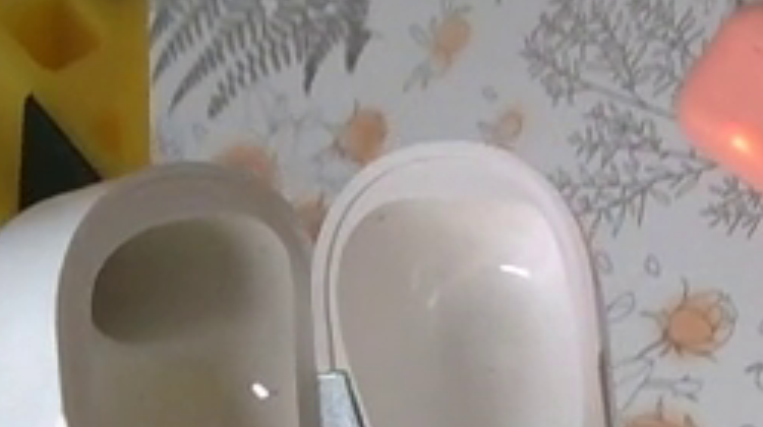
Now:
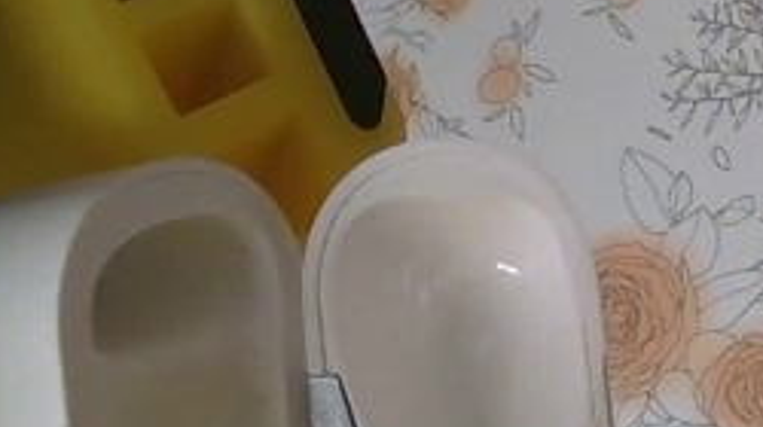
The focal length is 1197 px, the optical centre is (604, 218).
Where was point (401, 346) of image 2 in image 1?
moved
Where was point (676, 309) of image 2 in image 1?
hidden
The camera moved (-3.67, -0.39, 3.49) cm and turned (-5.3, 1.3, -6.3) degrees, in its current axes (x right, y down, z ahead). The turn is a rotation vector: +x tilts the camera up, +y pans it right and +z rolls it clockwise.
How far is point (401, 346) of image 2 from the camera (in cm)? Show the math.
Match in image 1: it moved, so can't triangulate
Depth ≈ 9.1 cm
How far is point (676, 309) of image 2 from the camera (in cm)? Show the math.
Match in image 1: hidden, so can't triangulate
Depth ≈ 29.4 cm
